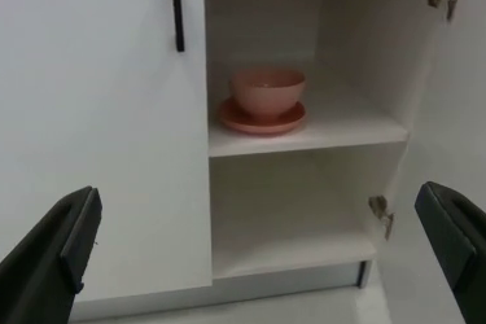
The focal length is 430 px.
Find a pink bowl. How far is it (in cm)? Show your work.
Location: (276, 95)
Opposite edges: (232, 93), (301, 93)
Apparent size = 301 - 232 = 69 px
Real size ~ 12.8 cm
Depth = focal length * real size / apparent size = 430 * 12.8 / 69 = 79.8 cm
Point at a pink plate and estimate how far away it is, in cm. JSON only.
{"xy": [236, 119], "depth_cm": 80.2}
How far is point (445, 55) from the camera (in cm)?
68.0
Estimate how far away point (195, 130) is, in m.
0.70
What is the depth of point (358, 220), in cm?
102.0
